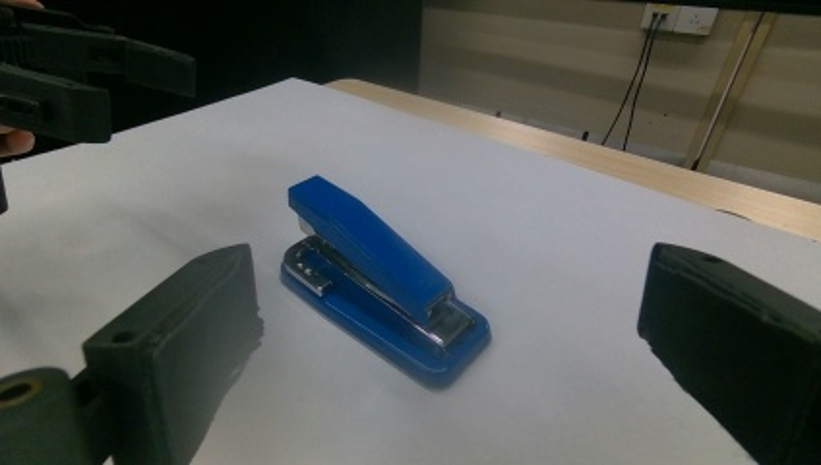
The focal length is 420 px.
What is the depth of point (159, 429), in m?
0.059
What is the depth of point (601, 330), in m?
0.228
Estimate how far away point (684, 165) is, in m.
1.330
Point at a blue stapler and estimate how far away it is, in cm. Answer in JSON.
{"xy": [355, 270], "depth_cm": 23.5}
